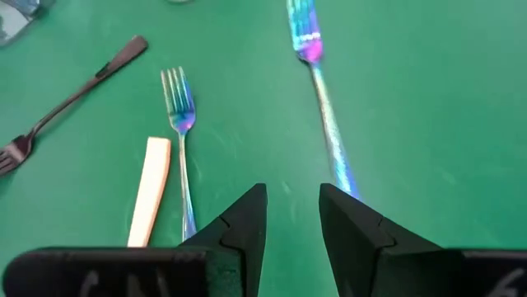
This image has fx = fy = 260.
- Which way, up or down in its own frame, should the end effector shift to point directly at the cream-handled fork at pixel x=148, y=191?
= down
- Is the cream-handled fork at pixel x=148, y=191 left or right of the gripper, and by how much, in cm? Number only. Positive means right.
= -10.7
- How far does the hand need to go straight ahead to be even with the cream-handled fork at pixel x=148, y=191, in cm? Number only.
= 9.4
